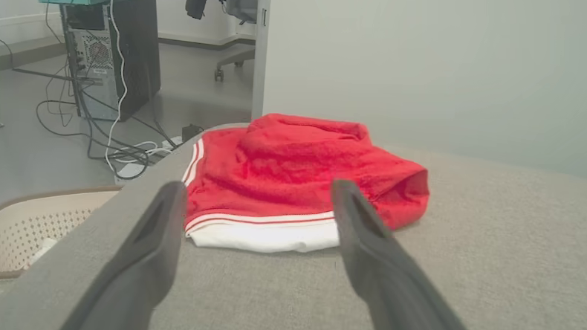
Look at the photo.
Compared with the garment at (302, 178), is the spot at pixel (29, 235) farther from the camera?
yes
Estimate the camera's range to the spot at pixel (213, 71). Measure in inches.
Seen from the camera, the spot at pixel (213, 71) lies at a depth of 93.4 in.
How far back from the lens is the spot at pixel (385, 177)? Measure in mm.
The spot at pixel (385, 177) is at a depth of 327 mm.
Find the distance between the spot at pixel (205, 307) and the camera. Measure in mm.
The spot at pixel (205, 307) has a depth from the camera of 253 mm.
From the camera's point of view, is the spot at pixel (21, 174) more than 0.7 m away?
yes
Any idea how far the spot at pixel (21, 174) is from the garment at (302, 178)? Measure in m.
From the spot at pixel (21, 174) to the garment at (302, 178) it is 1.154 m.
